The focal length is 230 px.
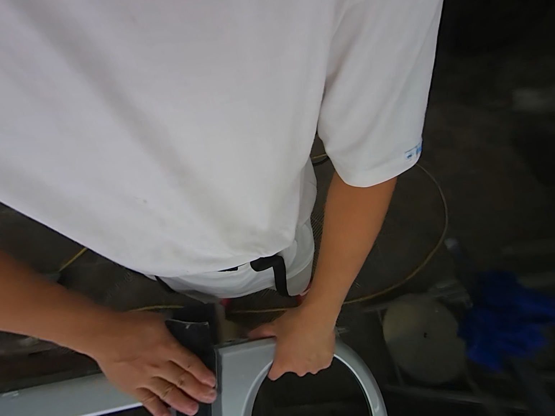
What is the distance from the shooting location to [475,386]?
0.872 metres

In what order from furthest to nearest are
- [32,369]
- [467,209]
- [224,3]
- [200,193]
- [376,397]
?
[467,209] > [32,369] > [376,397] > [200,193] > [224,3]

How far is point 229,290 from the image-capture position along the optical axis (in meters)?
0.420

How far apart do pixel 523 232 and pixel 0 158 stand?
5.801 ft

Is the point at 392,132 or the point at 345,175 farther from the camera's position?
the point at 345,175

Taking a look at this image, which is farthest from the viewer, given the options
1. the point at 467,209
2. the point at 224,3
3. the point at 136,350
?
the point at 467,209

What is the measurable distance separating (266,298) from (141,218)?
103.0cm

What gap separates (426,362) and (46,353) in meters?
1.280

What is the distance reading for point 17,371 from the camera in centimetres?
50.4

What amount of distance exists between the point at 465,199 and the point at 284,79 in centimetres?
185.6

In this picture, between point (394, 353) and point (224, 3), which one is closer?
point (224, 3)

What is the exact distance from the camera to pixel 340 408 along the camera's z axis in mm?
918

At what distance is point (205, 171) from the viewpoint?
0.199 m

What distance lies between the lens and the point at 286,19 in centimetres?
12.8

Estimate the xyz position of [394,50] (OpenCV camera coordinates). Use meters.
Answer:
(0.086, -0.115, 0.172)

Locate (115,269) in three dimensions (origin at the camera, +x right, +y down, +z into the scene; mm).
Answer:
(-818, 312, 1184)

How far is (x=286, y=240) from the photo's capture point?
0.335m

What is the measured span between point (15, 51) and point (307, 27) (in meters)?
0.151

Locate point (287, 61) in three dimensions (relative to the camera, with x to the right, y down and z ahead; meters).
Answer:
(0.006, -0.092, 0.146)

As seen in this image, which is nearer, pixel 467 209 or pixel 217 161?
pixel 217 161

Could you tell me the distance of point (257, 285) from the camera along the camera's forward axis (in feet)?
1.516

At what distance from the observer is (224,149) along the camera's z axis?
0.613 ft

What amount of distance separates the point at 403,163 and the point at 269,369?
34.1 centimetres
